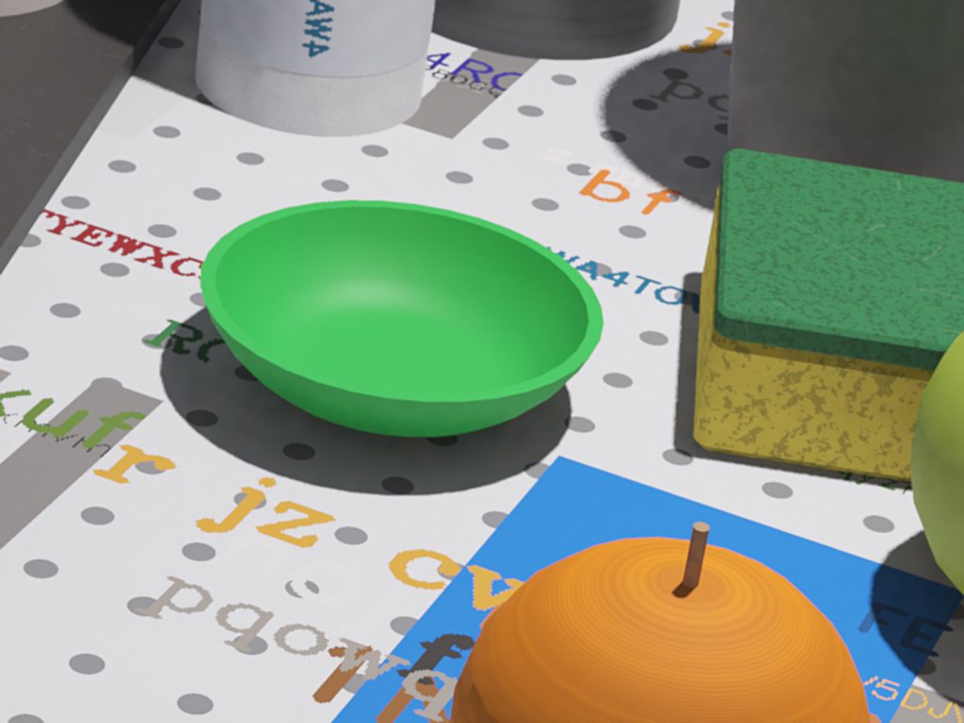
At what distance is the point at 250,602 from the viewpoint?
0.608 metres

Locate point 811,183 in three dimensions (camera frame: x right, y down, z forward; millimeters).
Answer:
(68, -37, 709)

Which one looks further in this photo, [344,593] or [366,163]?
[366,163]

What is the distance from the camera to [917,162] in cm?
74.3

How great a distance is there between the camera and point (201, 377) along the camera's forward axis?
0.672 metres

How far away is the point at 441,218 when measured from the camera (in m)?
0.700

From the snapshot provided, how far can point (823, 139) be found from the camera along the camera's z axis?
2.441ft

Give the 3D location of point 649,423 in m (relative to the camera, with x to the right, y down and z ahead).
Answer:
(0.033, 0.012, 0.679)

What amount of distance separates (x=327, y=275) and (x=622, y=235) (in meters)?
0.081

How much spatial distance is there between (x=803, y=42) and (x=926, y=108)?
30mm

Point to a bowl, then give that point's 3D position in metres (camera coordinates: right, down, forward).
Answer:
[399,314], at (-0.017, -0.009, 0.695)

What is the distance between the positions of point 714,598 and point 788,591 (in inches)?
0.64

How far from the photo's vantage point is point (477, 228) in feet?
2.293

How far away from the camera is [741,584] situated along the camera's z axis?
523 millimetres

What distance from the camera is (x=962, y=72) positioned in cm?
73.0

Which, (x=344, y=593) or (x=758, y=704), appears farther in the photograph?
(x=344, y=593)

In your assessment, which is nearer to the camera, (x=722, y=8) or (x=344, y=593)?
(x=344, y=593)
